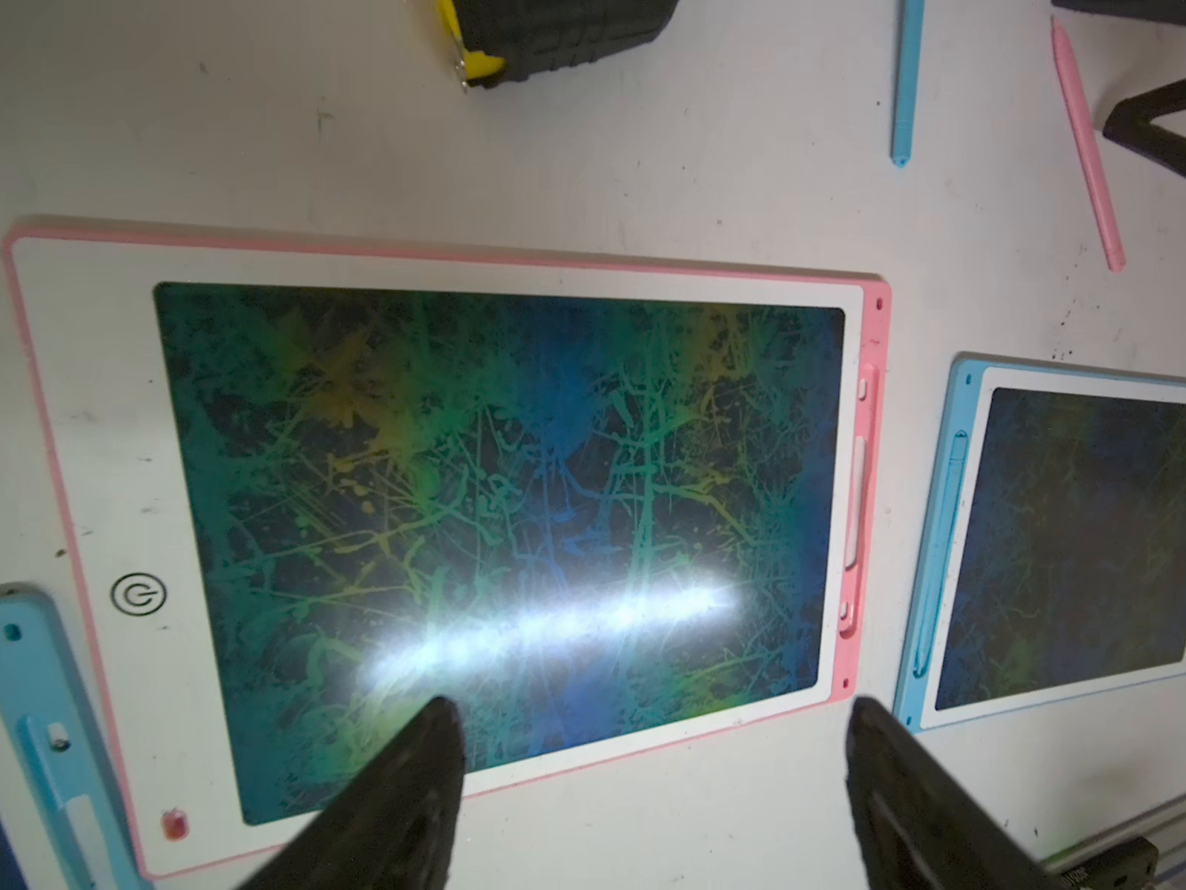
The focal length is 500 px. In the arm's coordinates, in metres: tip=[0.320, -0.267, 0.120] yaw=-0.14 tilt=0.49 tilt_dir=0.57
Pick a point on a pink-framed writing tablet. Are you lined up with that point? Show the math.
Pink-framed writing tablet: pixel (484, 500)
Where the gripper would land: (554, 542)
Offset right in the picture ≈ -0.025 m
Offset up in the picture ≈ 0.018 m
Picture right, in the arm's axes = (cos(yaw), sin(yaw)) = (cos(-0.14), sin(-0.14)) = (0.990, -0.140)
Picture up, in the arm's axes = (-sin(yaw), cos(yaw)) = (0.140, 0.990)
Move = offset right · picture right + offset up · picture up = -0.025 · (0.990, -0.140) + 0.018 · (0.140, 0.990) = (-0.022, 0.021) m
Goal = tip + move = (0.320, -0.267) + (-0.022, 0.021) = (0.298, -0.246) m
Length of the move = √((-0.022)² + 0.021²) = 0.030 m
Lined up (within 0.02 m)? 0.030 ≥ 0.02, so no
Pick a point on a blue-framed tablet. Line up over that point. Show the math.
Blue-framed tablet: pixel (1085, 538)
Where the gripper would land: (554, 542)
Offset right in the picture ≈ 0.309 m
Offset up in the picture ≈ -0.035 m
Picture right, in the arm's axes = (cos(yaw), sin(yaw)) = (cos(-0.14), sin(-0.14)) = (0.990, -0.140)
Picture up, in the arm's axes = (-sin(yaw), cos(yaw)) = (0.140, 0.990)
Move = offset right · picture right + offset up · picture up = 0.309 · (0.990, -0.140) + (-0.035) · (0.140, 0.990) = (0.301, -0.078) m
Goal = tip + move = (0.320, -0.267) + (0.301, -0.078) = (0.621, -0.345) m
Length of the move = √(0.301² + (-0.078)²) = 0.311 m
Lined up before the move (within 0.02 m)? 0.311 ≥ 0.02, so no
